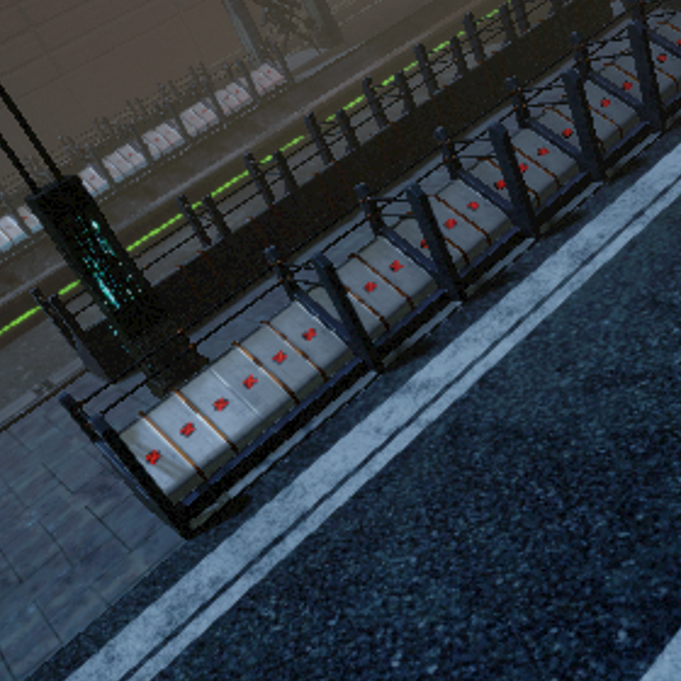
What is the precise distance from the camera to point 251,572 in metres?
5.79

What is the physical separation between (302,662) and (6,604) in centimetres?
344

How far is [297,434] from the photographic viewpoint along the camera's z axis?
711 centimetres

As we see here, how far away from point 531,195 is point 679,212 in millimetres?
1665

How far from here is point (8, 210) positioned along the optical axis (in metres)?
20.5

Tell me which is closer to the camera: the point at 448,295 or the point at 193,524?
the point at 193,524

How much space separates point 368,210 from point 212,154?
1475cm

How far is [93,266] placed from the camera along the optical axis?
844 cm

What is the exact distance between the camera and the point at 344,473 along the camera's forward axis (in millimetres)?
6344

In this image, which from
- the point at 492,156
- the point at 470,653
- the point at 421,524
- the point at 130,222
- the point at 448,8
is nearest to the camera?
the point at 470,653

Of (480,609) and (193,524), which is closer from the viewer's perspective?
(480,609)

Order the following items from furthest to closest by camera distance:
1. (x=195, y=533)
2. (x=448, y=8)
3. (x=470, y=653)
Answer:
(x=448, y=8)
(x=195, y=533)
(x=470, y=653)

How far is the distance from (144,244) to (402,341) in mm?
13012

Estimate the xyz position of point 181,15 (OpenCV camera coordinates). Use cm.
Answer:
(-666, -1383, 3653)

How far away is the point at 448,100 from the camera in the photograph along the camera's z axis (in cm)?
1249

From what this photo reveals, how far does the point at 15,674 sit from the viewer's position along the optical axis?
6.03 meters

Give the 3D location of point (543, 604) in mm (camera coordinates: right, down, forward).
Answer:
(1201, 1558, 4331)

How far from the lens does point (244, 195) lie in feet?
65.5

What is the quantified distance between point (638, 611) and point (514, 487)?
1.42 m

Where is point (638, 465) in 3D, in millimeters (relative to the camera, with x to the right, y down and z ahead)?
(1984, 840, 4923)

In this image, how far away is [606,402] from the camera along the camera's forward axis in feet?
18.4

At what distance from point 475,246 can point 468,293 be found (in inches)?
22.6
